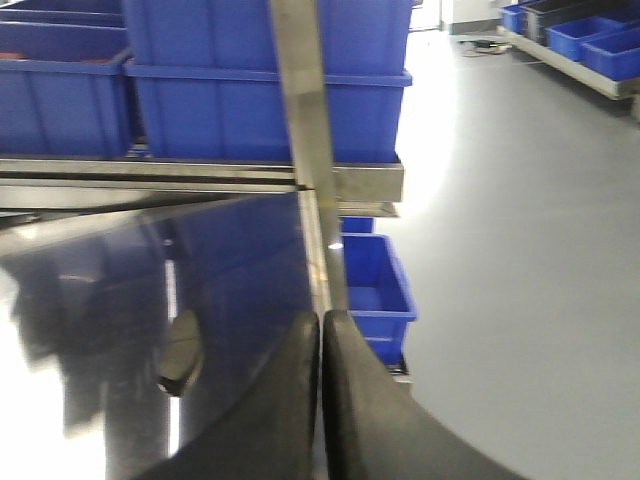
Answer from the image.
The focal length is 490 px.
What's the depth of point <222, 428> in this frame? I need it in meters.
About 0.071 m.

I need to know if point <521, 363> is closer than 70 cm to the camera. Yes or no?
no

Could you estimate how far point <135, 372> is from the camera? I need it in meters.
I'd estimate 0.496 m.

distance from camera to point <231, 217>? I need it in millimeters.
Around 761 mm.

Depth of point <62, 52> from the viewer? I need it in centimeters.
It's roughly 107.3 cm from the lens.

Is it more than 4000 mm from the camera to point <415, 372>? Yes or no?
no

